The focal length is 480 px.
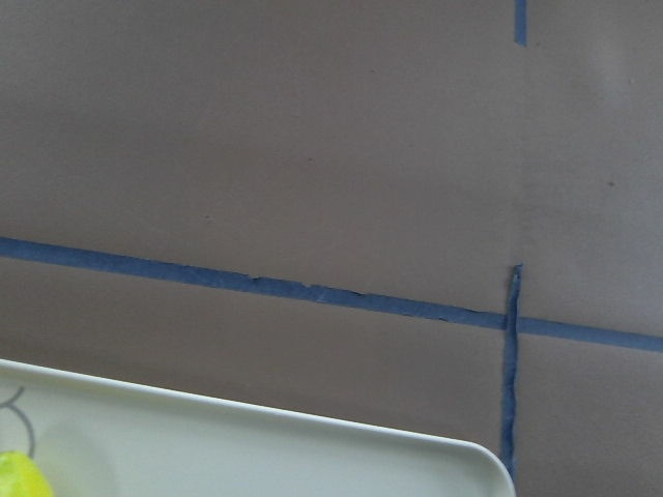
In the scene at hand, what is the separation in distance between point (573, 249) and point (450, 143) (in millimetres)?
111

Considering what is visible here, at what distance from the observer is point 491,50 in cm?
34.9

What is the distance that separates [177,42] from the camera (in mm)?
292

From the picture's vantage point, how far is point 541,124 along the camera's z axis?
0.34 m

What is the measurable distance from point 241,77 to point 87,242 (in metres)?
0.13

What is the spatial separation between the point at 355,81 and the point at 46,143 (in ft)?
0.61

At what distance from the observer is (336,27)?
321 millimetres

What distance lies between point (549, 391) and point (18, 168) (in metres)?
0.33

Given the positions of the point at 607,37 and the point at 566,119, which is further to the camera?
the point at 607,37

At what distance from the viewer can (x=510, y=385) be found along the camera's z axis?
0.965ft

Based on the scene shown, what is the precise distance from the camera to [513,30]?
1.174 ft

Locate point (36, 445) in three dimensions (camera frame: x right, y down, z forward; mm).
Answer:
(-140, 92, 227)

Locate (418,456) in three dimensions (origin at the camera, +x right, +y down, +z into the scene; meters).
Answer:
(0.048, 0.114, 0.268)

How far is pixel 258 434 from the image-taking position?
25.1 cm

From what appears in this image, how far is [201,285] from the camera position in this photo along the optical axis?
26.4cm

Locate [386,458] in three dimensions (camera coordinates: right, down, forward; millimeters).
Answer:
(30, 114, 264)

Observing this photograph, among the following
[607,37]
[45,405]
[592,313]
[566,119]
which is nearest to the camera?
[45,405]

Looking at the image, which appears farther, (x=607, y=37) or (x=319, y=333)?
(x=607, y=37)

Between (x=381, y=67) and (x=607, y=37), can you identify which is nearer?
(x=381, y=67)

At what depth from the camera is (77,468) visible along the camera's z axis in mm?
229

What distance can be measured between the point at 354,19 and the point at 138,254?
210 millimetres

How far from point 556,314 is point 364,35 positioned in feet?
0.74

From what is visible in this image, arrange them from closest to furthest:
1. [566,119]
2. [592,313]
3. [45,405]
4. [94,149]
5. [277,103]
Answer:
[45,405]
[94,149]
[277,103]
[592,313]
[566,119]
